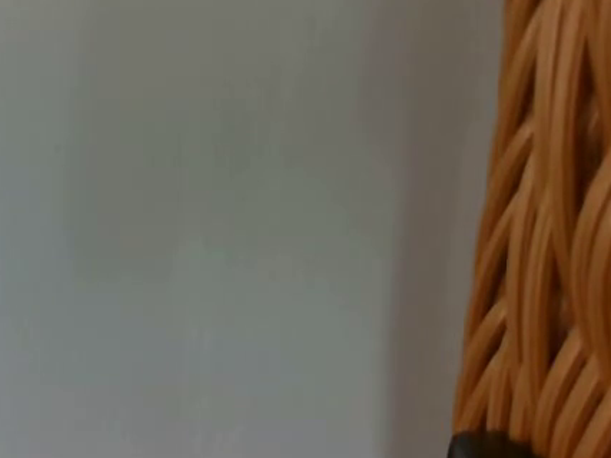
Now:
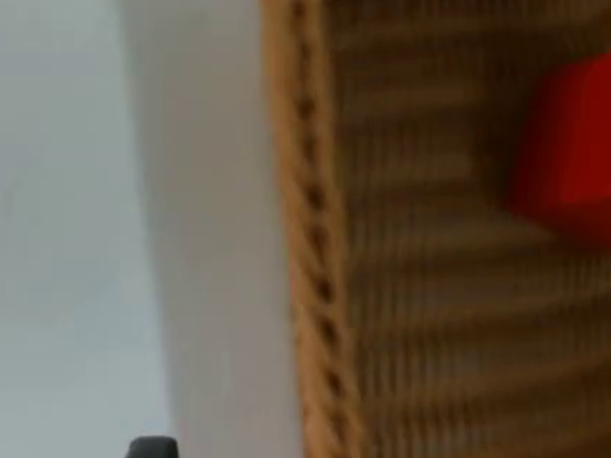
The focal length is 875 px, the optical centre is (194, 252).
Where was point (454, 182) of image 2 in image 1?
out of view
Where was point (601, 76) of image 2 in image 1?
out of view
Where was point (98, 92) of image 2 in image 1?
out of view
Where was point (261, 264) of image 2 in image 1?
out of view
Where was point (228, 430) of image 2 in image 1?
out of view
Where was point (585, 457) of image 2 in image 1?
out of view
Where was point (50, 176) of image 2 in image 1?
out of view
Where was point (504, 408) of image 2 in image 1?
out of view
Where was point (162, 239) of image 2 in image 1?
out of view
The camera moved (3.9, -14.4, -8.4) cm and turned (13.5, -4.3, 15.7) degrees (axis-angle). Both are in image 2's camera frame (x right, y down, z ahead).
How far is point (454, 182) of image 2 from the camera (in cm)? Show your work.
Same point in image 1: out of view, so can't triangulate
Depth ≈ 30.5 cm
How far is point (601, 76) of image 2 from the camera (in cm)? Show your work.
Same point in image 1: out of view, so can't triangulate
Depth ≈ 28.2 cm
